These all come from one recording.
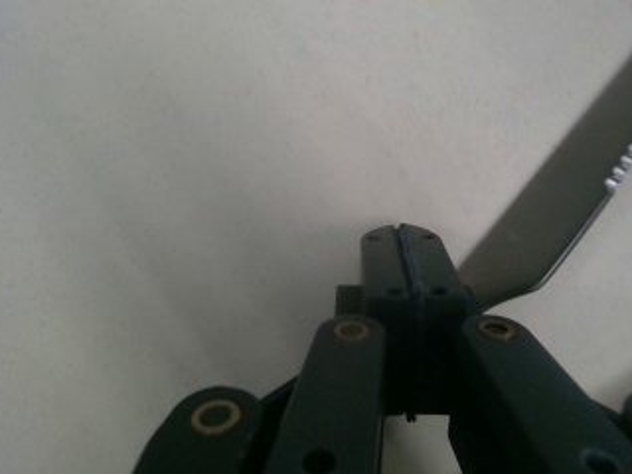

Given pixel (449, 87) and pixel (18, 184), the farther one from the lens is pixel (18, 184).
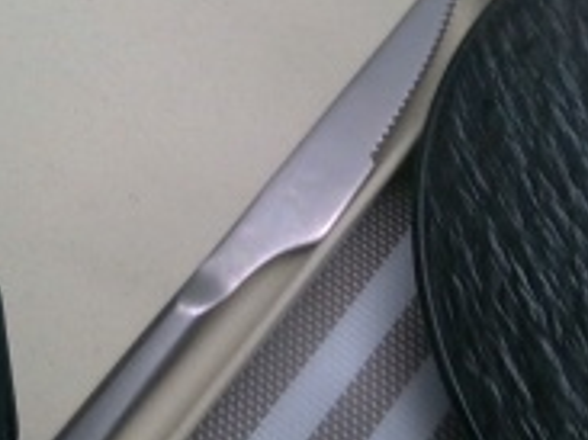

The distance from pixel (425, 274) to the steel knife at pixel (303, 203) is 4.2 centimeters.
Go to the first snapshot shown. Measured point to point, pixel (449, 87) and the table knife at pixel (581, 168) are 4.0 centimeters apart.
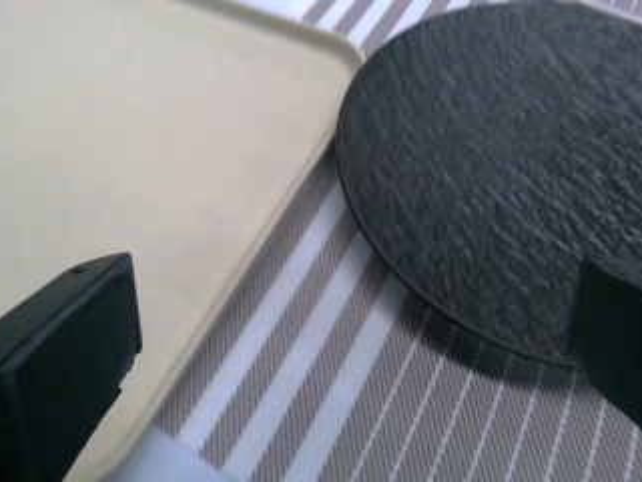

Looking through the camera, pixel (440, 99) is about 23.4 centimeters away.
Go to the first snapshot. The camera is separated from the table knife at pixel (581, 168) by 10.2 centimeters.
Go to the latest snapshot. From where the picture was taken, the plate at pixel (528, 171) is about 21.6 centimeters away.
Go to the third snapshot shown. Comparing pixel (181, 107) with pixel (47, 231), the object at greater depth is pixel (181, 107).
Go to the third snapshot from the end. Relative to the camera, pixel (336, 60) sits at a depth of 11.5 centimeters.
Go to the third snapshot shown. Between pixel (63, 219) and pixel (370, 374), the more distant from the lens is pixel (63, 219).
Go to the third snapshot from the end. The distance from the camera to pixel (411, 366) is 7.7 centimeters.
